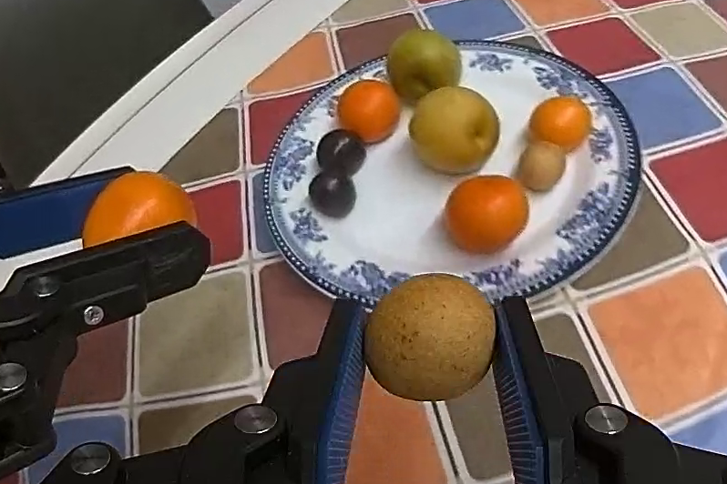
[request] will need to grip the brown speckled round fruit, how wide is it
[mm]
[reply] 26 millimetres.
